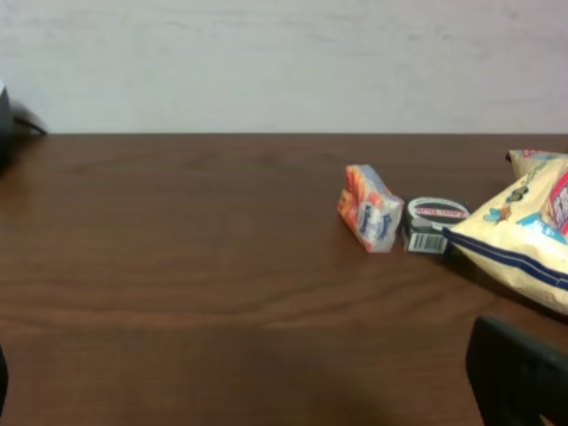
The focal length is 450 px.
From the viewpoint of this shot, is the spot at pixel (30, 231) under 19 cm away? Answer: No.
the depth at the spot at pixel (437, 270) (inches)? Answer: 15.9 in.
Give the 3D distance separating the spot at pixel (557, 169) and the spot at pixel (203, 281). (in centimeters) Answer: 29.2 cm.
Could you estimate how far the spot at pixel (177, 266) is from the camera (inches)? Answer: 14.5 in.
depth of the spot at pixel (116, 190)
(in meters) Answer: 0.457 m.
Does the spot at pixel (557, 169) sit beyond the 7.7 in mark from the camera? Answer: Yes.
